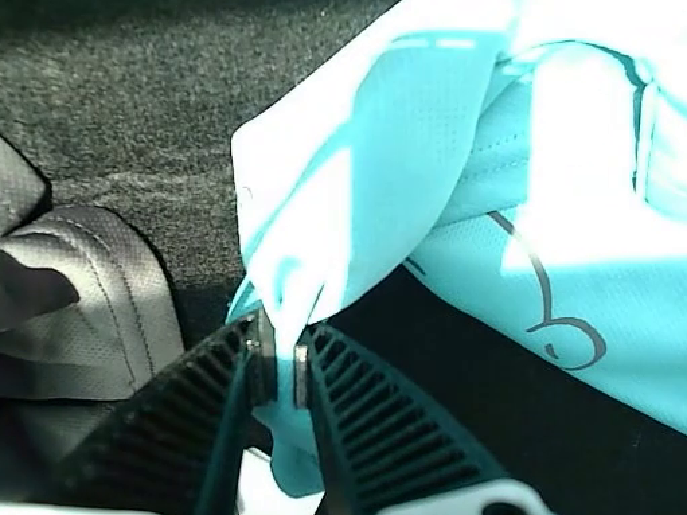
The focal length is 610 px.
Camera distance of the grey cloth @ (41,280)?
Answer: 0.167 m
distance from camera to point (289,309)?
Answer: 0.134 m
For the log: distance between point (403,342) and point (289,309)?
Answer: 0.070 m
Can you tell if point (159,194) is more than 0.1 m away from the camera?
Answer: Yes
I wonder if point (233,253) is further away from the camera than point (494,77).
Answer: Yes
Depth to point (188,506), please.
Answer: 0.082 m
